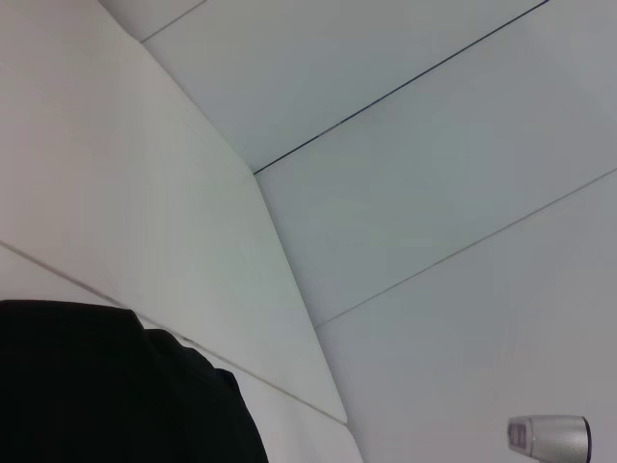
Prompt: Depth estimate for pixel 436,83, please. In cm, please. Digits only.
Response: 113.6

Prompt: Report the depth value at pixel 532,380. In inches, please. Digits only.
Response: 34.0

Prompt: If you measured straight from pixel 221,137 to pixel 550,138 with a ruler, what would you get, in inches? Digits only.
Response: 23.2

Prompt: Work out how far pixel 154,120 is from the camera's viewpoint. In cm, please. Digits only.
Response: 79.8

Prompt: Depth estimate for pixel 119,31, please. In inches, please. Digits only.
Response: 33.7

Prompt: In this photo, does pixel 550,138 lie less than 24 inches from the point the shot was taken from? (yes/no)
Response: No

